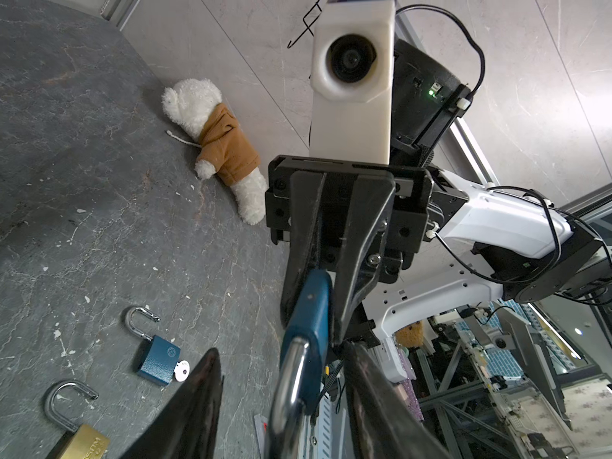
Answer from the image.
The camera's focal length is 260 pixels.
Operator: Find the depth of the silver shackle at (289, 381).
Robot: That's 2.9 inches.
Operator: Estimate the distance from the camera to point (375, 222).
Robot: Its depth is about 4.9 inches.
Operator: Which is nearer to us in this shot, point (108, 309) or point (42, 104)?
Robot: point (108, 309)
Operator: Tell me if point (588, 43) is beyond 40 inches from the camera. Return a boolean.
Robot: False
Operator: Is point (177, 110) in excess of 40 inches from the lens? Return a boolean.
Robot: False
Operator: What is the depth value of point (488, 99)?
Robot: The camera is 23.1 inches from point (488, 99).
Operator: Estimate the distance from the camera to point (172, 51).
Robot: I'd say 23.1 inches.
